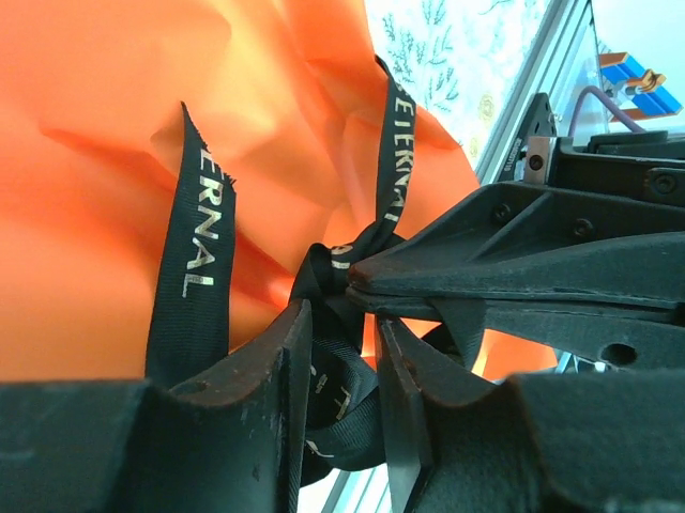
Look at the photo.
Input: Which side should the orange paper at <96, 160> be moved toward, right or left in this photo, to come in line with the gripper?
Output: right
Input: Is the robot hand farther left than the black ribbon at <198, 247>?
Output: no
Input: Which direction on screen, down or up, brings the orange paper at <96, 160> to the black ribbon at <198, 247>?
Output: down
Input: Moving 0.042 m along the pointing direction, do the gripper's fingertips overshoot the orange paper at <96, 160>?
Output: yes
